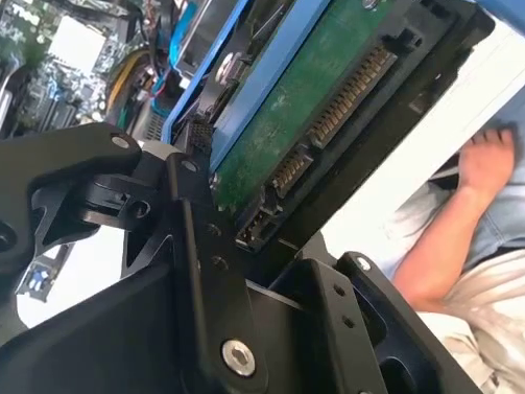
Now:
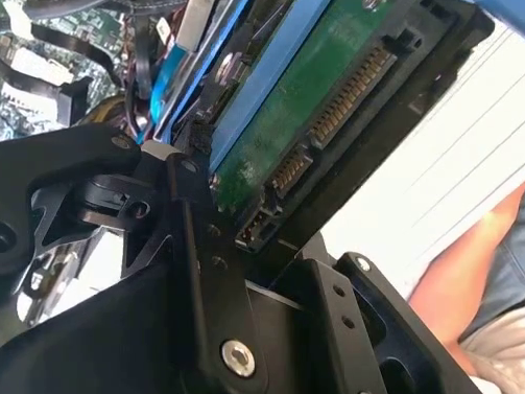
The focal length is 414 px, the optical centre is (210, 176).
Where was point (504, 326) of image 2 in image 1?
[478, 274]
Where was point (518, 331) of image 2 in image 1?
[489, 278]
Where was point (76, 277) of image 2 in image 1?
hidden
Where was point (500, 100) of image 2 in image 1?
hidden
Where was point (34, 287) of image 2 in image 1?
hidden
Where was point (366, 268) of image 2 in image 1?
on the gripper
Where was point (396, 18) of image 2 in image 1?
on the gripper
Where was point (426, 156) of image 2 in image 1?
hidden
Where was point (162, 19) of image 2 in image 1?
out of view
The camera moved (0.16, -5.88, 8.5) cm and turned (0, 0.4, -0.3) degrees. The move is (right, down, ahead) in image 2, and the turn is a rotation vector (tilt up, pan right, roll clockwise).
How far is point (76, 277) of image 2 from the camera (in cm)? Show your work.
Match in image 1: hidden, so can't triangulate
Estimated depth ≈ 24.7 cm
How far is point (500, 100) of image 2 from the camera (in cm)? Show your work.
Match in image 1: hidden, so can't triangulate
Estimated depth ≈ 36.7 cm
